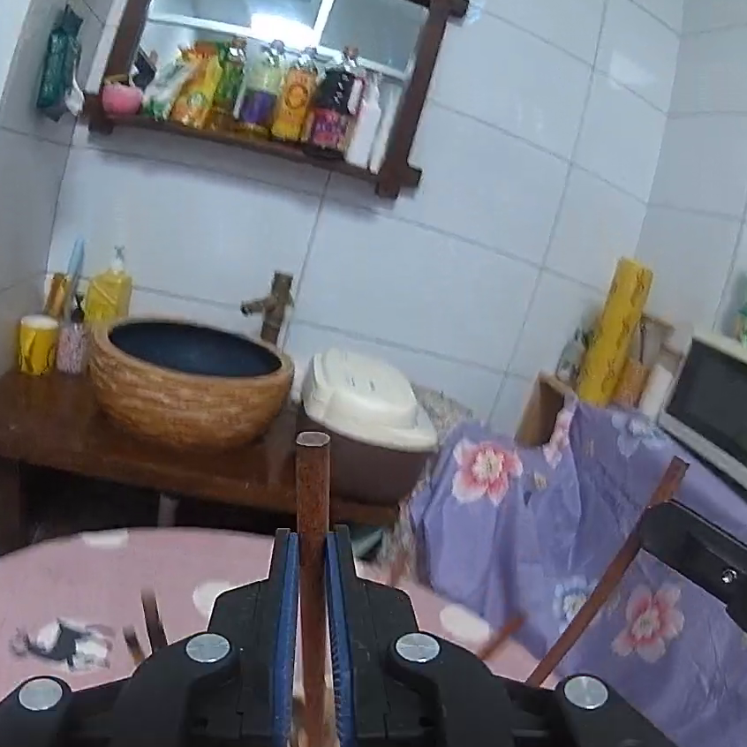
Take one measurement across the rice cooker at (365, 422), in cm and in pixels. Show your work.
Actual size ≈ 29.8 cm
Edge pixels: (329, 349), (402, 498)
Size in pixels = √((402 − 329)² + (498 − 349)²) = 166 px
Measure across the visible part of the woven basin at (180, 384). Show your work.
Actual size ≈ 34.3 cm
Edge pixels: (89, 364), (283, 405)
Size in pixels = √((283 − 89)² + (405 − 364)²) = 198 px
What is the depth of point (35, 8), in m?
0.611
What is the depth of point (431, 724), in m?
0.063
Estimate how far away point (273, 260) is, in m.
1.194
